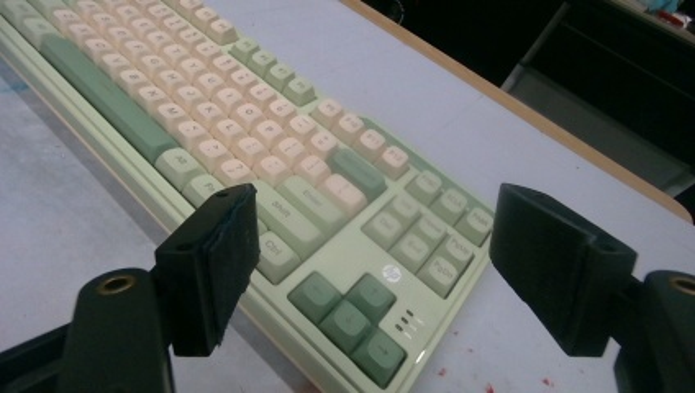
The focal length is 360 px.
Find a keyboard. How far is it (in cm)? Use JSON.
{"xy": [195, 115], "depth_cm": 21.5}
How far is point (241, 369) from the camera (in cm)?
15.8
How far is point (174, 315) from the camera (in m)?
0.07
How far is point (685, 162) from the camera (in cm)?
131.3
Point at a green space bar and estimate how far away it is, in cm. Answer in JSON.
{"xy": [117, 107], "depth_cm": 19.9}
